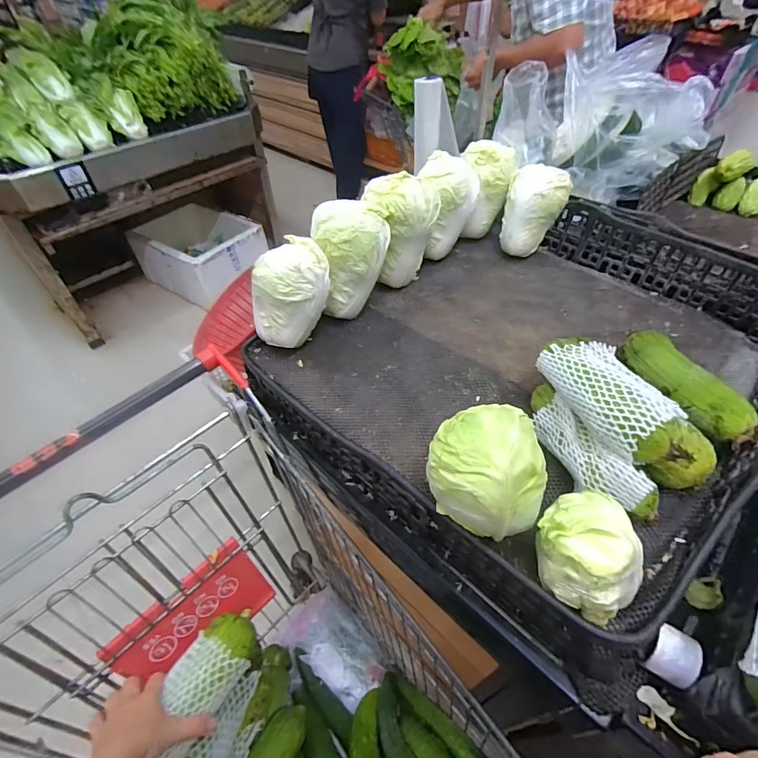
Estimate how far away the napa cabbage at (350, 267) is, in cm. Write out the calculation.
Edge pixels: (348, 200), (348, 319)
Real span ≈ 20.1 cm
Apparent span = 319 - 200 = 119 px
Focal length ≈ 420 px
Depth = focal length * real span / apparent span = 420 * 20.1 / 119 = 70.9 cm
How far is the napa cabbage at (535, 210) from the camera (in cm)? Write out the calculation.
Edge pixels: (548, 165), (518, 258)
Real span ≈ 19.4 cm
Apparent span = sqrt((548 - 518)^2 + (258 - 165)^2) = 98 px
Depth = focal length * real span / apparent span = 420 * 19.4 / 98 = 83.1 cm
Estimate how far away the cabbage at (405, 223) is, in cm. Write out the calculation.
Edge pixels: (401, 171), (400, 288)
Real span ≈ 21.0 cm
Apparent span = sqrt((401 - 400)^2 + (288 - 171)^2) = 117 px
Depth = focal length * real span / apparent span = 420 * 21.0 / 117 = 75.4 cm
